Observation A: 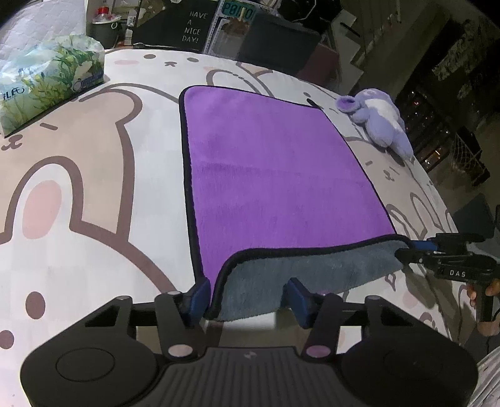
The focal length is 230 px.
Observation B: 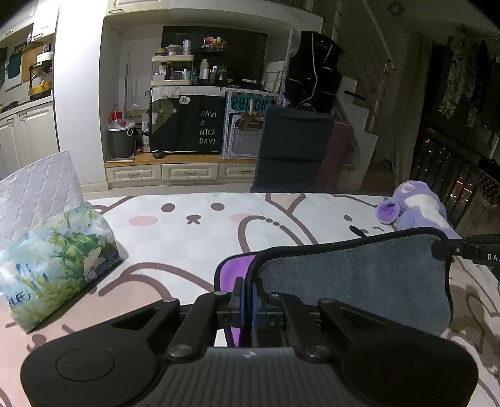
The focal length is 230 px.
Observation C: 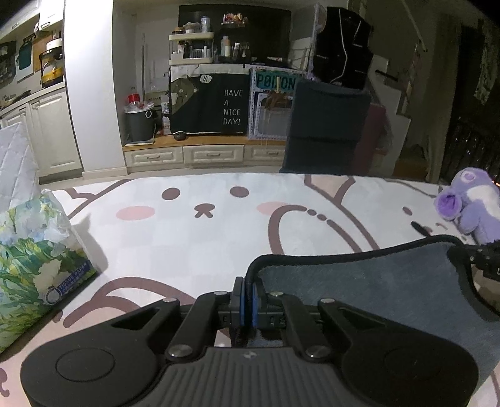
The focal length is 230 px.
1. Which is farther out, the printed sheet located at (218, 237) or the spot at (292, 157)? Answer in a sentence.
From the camera's viewpoint, the farther of the printed sheet located at (218, 237) and the spot at (292, 157) is the spot at (292, 157).
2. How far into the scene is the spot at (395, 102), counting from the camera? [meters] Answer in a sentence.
The image puts the spot at (395, 102) at a depth of 1.590 metres.
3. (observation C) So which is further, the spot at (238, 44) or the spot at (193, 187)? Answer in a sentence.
Between the spot at (238, 44) and the spot at (193, 187), the one lying at greater depth is the spot at (238, 44).
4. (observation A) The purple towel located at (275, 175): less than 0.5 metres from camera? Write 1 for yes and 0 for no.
1
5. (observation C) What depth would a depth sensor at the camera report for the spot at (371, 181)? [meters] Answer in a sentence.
Seen from the camera, the spot at (371, 181) lies at a depth of 0.357 metres.
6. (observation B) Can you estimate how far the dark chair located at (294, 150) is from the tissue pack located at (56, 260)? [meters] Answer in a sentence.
From the tissue pack located at (56, 260) to the dark chair located at (294, 150) it is 1.074 metres.
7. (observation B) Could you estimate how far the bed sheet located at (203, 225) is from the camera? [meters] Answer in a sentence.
From the lens, the bed sheet located at (203, 225) is about 0.366 metres away.
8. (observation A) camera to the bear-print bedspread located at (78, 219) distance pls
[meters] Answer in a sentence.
From the lens, the bear-print bedspread located at (78, 219) is about 0.157 metres away.
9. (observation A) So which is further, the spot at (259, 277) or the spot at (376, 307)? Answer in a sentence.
Ranking the spot at (259, 277) and the spot at (376, 307) by depth, the farther comes out as the spot at (259, 277).
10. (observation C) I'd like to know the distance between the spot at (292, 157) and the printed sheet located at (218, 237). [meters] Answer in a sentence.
As the crow flies, the spot at (292, 157) to the printed sheet located at (218, 237) is 0.834 metres.
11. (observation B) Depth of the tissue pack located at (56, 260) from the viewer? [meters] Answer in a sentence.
The depth of the tissue pack located at (56, 260) is 0.181 metres.
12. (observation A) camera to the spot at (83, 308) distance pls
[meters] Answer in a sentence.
The distance between the lens and the spot at (83, 308) is 0.129 metres.
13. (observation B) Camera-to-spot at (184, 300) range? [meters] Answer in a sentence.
The spot at (184, 300) appears at a camera distance of 0.254 metres.
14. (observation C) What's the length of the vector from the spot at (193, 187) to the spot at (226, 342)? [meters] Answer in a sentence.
A string stretched from the spot at (193, 187) to the spot at (226, 342) would measure 0.210 metres.
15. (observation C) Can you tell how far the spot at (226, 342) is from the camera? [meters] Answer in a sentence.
The z-distance from the camera to the spot at (226, 342) is 0.153 metres.
